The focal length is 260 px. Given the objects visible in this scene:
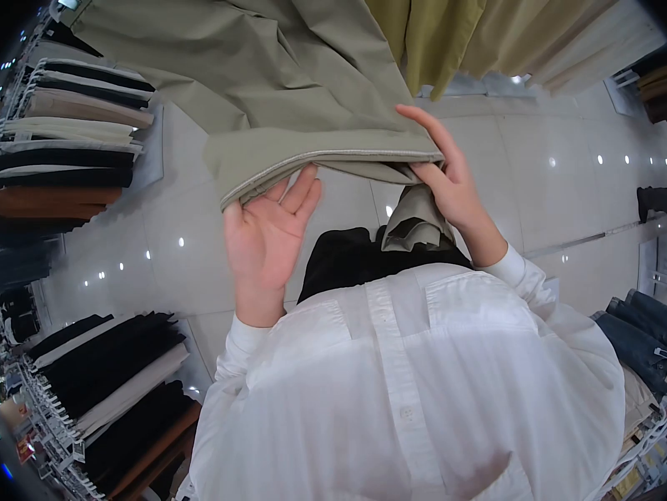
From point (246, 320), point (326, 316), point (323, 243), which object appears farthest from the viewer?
point (323, 243)

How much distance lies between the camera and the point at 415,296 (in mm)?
201

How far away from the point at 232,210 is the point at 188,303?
1.86 m

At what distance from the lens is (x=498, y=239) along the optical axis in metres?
0.25

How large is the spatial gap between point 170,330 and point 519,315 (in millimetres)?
1847

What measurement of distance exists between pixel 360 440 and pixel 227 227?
0.659ft

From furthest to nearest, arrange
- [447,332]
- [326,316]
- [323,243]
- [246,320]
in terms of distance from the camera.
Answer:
[323,243] → [246,320] → [326,316] → [447,332]

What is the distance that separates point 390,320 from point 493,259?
158mm

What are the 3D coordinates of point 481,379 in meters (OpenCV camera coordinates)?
(0.099, 0.086, 0.134)

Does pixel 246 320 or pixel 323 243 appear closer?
pixel 246 320

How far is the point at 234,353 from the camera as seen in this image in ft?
0.97

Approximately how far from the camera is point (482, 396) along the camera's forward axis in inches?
4.96

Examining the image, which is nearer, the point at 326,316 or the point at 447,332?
the point at 447,332

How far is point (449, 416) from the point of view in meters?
0.13

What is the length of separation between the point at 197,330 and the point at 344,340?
6.171ft

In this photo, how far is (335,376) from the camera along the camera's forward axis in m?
0.17

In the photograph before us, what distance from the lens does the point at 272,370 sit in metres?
0.19

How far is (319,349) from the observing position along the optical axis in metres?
0.18

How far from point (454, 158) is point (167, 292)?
2253mm

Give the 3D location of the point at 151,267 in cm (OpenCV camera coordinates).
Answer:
(-157.5, 13.0, 179.6)

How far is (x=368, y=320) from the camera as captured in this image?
0.651ft

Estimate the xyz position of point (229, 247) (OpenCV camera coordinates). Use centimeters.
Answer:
(-9.5, -0.3, 22.1)
